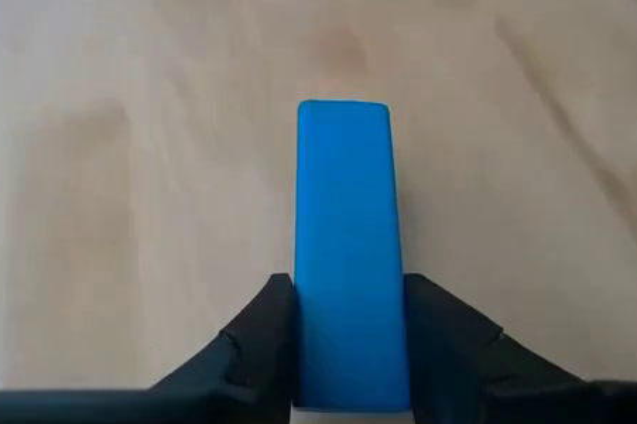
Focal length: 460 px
Question: width of the long blue block near column 348, row 267? Answer in a sentence.
Answer: The long blue block near column 348, row 267 measures 2.3 cm across.

